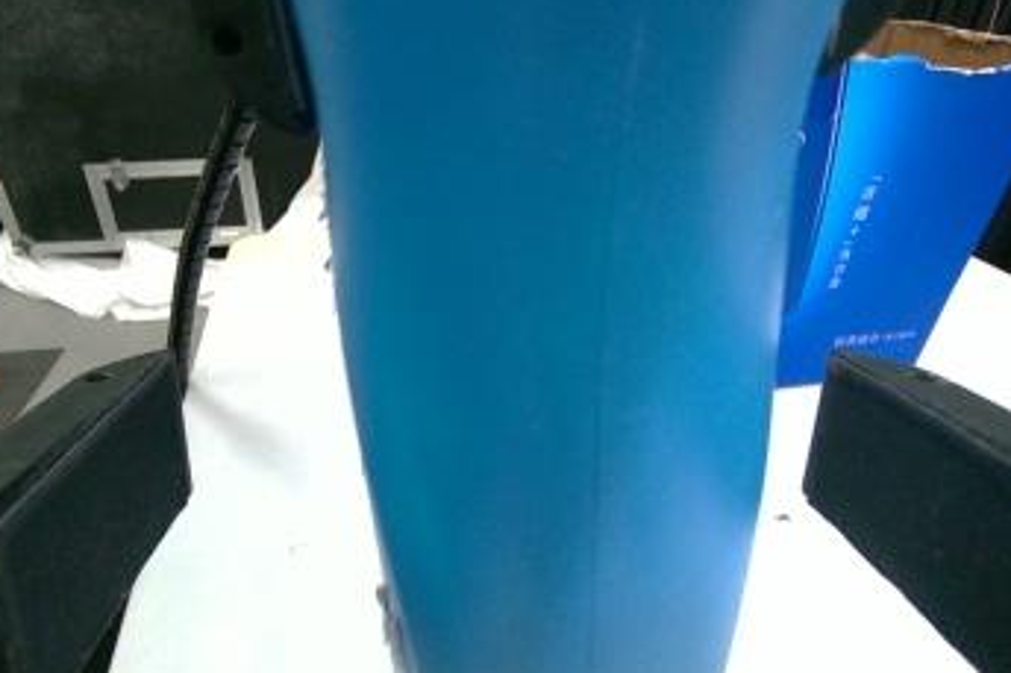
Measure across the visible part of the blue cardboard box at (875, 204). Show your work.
True span ≈ 19.0 cm
Endpoints: (784, 382), (963, 34)
Apparent span = √((963 - 784)² + (382 - 34)²) = 391 px
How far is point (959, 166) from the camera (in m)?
0.276
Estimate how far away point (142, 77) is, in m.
1.713
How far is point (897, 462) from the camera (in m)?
0.077
